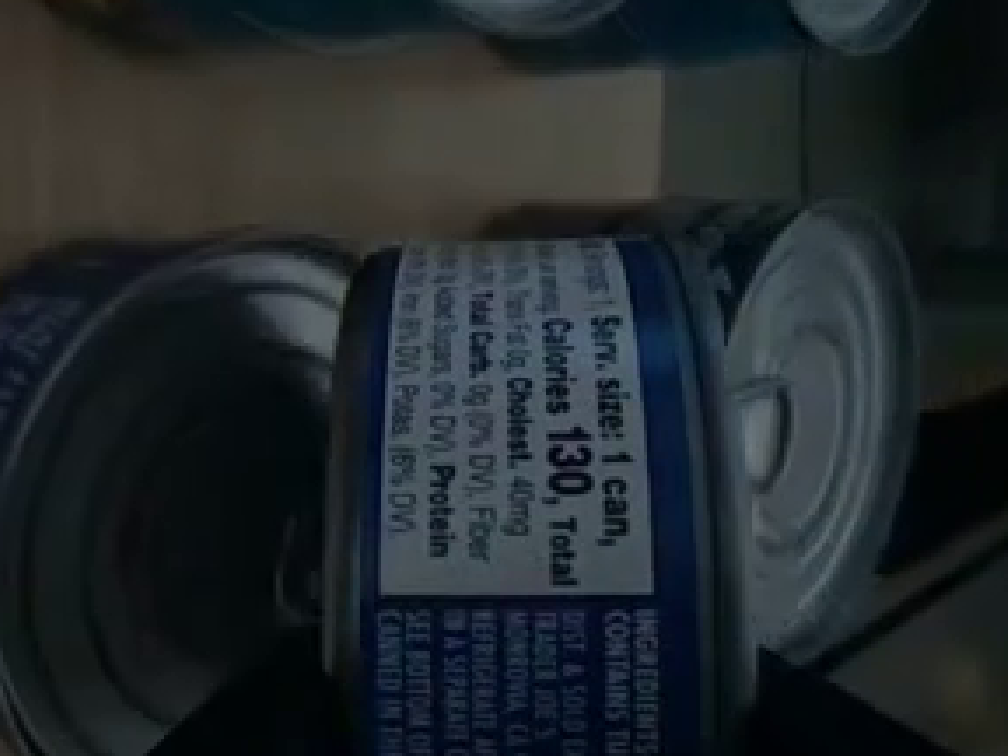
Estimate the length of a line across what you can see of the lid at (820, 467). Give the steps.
True span ≈ 8.5 cm
Opposite edges: (820, 208), (820, 645)
Span in the image = 645 - 208 = 437 px
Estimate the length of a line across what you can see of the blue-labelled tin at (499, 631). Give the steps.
True span ≈ 3.1 cm
Opposite edges: (327, 631), (736, 631)
Span in the image = 736 - 327 = 409 px
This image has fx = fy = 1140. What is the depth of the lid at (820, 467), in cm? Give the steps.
Distance = focal length · true span / span in the image = 1140 · 8.5 / 437 = 22.2 cm
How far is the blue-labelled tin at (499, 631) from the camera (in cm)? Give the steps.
Distance = focal length · true span / span in the image = 1140 · 3.1 / 409 = 8.6 cm
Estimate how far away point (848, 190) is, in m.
2.319
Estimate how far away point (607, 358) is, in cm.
9.2
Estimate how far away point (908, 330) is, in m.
0.228
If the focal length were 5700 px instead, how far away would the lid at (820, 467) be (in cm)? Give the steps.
Distance = focal length · true span / span in the image = 5700 · 8.5 / 437 = 110.9 cm
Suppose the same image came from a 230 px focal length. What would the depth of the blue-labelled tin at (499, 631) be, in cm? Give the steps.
Distance = focal length · true span / span in the image = 230 · 3.1 / 409 = 1.7 cm
